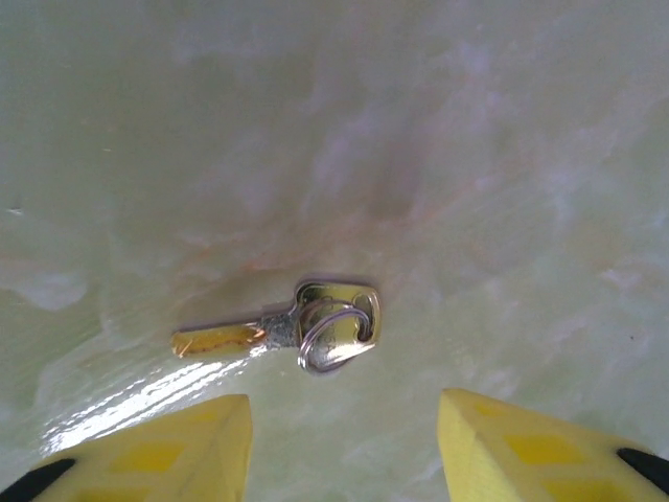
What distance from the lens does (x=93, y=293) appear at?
0.302 ft

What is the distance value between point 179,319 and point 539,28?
0.358 feet

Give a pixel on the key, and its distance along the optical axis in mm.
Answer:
(277, 329), 106 mm

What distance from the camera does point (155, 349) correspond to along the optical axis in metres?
0.100

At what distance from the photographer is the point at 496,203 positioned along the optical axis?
0.106 meters

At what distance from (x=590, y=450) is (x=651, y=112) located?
0.092 meters

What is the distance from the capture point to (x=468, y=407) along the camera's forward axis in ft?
0.260

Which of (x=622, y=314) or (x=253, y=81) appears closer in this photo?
(x=253, y=81)

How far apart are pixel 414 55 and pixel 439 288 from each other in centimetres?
5.9

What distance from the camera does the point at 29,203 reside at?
0.271 feet

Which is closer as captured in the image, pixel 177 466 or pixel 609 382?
pixel 177 466

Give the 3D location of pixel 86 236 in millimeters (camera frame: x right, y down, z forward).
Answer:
(-54, -3, 87)

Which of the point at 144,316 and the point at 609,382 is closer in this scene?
the point at 144,316

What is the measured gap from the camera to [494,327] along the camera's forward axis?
0.398ft

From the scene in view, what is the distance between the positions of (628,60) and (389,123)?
0.064 metres

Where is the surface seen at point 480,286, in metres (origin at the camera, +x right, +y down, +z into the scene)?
(0.040, 0.010, 0.115)

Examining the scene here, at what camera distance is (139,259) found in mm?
92

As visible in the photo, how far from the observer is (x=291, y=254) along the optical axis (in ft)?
0.325
